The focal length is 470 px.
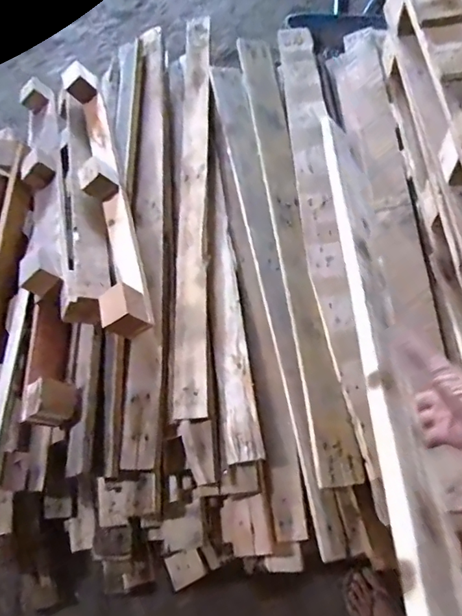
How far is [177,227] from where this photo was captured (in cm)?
109.6

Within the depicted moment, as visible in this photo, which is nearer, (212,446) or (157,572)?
(212,446)

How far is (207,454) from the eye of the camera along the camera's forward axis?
2.942ft

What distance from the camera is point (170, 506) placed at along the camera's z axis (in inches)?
37.17

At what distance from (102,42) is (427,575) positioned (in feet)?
6.67

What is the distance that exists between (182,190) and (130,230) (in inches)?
6.86

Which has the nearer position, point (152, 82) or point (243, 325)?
point (243, 325)

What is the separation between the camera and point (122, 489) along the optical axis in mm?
978

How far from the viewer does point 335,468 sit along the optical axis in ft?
2.84

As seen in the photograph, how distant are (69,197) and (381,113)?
78.8 cm

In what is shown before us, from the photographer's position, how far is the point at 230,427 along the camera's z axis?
2.979ft

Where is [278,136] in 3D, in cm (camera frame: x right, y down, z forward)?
(12.0, -43.3, 118.1)

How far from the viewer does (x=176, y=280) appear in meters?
1.04

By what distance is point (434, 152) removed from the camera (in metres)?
0.85

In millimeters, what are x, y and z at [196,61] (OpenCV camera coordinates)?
(-98, -693, 1318)

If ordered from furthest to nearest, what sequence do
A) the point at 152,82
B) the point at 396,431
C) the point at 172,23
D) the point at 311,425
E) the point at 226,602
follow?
the point at 172,23 → the point at 152,82 → the point at 226,602 → the point at 311,425 → the point at 396,431

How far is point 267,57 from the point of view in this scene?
50.76 inches

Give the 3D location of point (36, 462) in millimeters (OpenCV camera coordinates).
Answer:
(-430, 342, 1036)

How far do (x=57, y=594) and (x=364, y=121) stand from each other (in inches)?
55.38

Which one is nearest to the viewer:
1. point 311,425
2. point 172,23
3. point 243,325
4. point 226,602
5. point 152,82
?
point 311,425

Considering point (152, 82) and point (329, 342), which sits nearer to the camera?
point (329, 342)

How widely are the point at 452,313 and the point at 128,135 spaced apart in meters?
0.91

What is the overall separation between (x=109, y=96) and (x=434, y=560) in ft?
4.43
